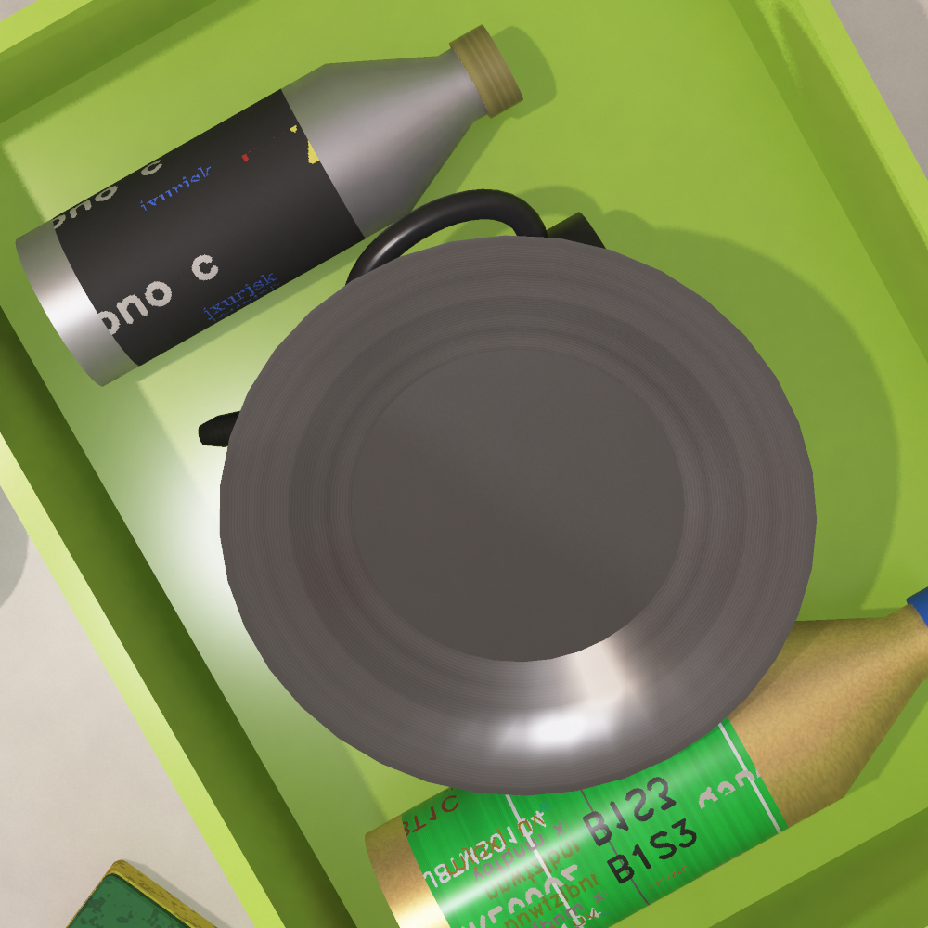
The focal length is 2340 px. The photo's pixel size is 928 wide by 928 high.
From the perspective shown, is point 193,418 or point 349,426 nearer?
point 349,426

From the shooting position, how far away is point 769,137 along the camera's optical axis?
846 mm

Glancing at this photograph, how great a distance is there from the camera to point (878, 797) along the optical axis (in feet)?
2.83

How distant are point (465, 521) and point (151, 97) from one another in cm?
20.2

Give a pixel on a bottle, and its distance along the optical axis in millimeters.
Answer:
(256, 200), 788 millimeters

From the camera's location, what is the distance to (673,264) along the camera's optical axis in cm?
84.9

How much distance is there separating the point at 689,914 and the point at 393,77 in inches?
12.76

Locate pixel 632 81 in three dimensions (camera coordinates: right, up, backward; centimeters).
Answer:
(6.1, 13.8, -84.5)

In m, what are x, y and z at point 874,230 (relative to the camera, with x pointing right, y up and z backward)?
(0.142, 0.081, -0.812)

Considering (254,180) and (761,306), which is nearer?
(254,180)

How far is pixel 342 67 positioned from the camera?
802 mm

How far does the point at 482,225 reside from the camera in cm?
84.8

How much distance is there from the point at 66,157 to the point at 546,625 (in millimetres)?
245

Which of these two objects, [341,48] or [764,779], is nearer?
[764,779]

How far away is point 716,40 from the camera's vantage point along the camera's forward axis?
33.22 inches

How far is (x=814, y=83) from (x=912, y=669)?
204 millimetres

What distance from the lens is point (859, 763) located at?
80.8cm

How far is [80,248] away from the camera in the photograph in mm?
792
